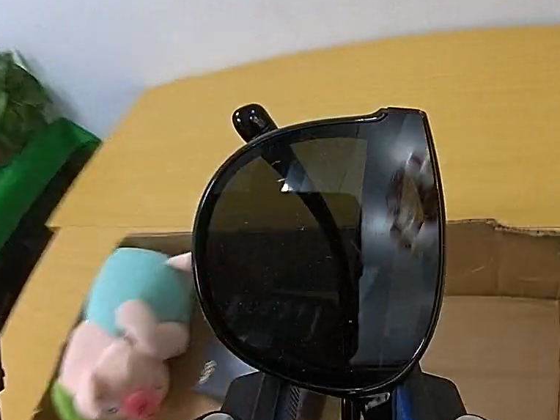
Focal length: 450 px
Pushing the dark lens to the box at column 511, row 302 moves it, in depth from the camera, farther
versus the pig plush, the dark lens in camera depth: closer
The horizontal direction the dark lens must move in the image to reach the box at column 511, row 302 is right.
